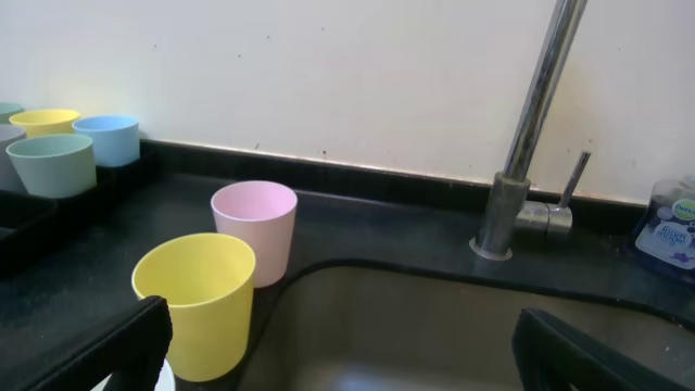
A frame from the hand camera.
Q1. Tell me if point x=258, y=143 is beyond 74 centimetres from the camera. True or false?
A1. false

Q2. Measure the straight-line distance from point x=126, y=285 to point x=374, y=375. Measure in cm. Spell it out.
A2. twenty-four centimetres

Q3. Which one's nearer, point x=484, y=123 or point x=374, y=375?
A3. point x=374, y=375

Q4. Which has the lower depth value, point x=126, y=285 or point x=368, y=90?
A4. point x=126, y=285

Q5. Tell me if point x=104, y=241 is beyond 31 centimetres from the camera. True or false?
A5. true

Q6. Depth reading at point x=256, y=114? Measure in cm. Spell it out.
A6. forty-nine centimetres

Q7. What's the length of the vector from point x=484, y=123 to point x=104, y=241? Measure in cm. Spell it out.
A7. forty-seven centimetres

